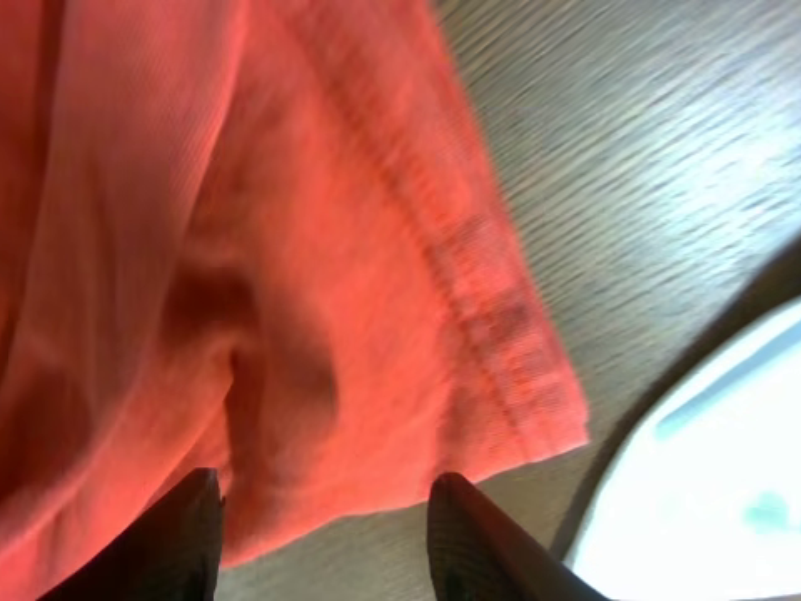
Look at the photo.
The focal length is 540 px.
gripper-frame vertical shift to the red cloth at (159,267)	up: 1 in
required vertical fingertip shift to the white garment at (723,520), wrist frame	down: 2 in
TCP advance needed to reach the red cloth	2 in
the red cloth lateral side relative to the gripper	left
approach-axis distance from the jaw tips to the white garment	2 in
the white garment left/right of gripper	right
